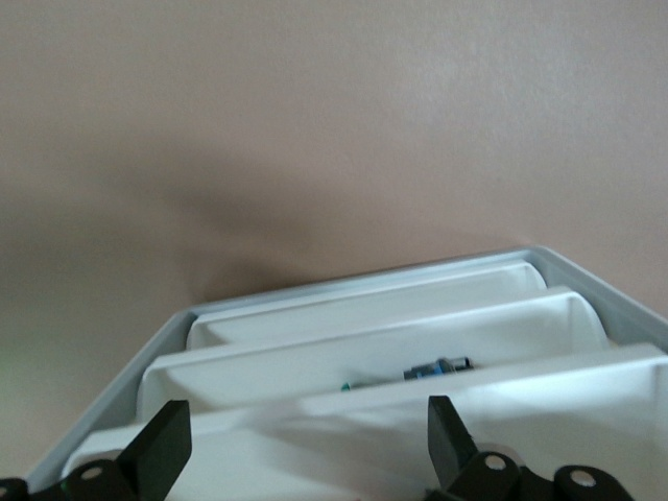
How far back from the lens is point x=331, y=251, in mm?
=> I'd say 309 mm.
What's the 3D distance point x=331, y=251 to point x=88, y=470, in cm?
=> Around 22.2 cm.
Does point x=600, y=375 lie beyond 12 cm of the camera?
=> yes
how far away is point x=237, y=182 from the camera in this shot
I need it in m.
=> Point x=237, y=182 sits about 0.295 m away.
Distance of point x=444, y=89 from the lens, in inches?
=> Looks like 10.5 in.
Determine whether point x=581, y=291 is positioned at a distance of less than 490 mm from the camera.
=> yes
